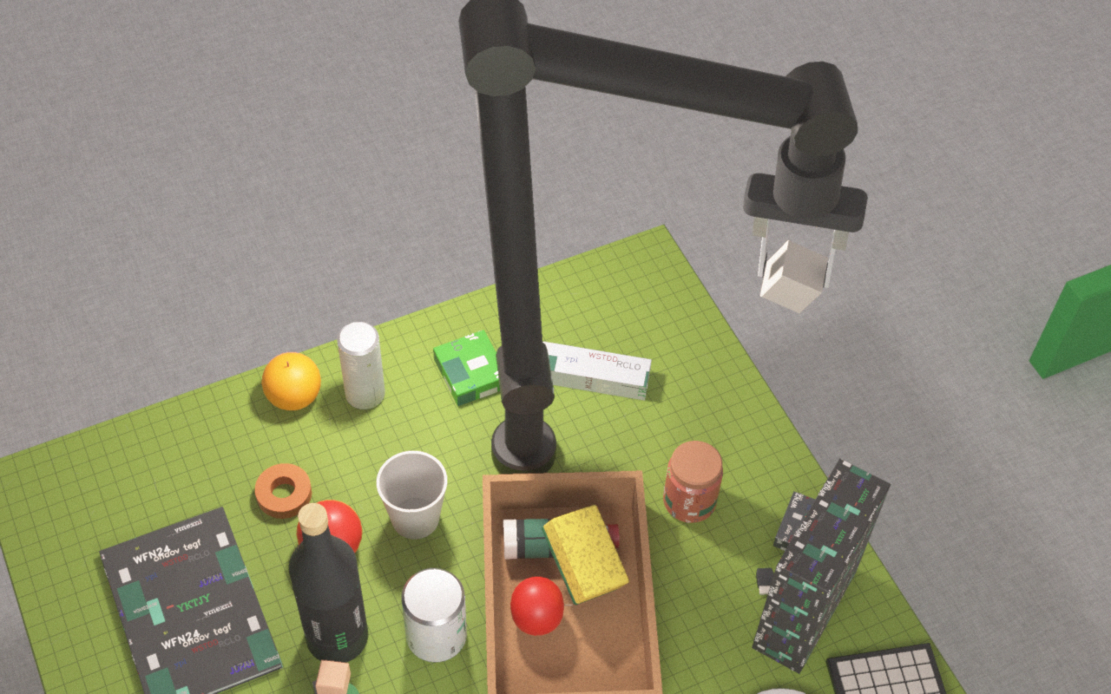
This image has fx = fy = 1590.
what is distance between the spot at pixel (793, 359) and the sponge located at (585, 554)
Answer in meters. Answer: The distance is about 1.20 m.
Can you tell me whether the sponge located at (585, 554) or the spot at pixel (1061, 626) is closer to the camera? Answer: That would be the sponge located at (585, 554).
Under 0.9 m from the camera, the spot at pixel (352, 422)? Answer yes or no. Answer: no
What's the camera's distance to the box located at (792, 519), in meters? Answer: The box located at (792, 519) sits about 2.02 m away.
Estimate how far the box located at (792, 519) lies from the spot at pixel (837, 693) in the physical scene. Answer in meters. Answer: About 0.23 m, straight-line.
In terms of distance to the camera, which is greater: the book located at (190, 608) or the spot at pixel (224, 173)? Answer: The spot at pixel (224, 173).
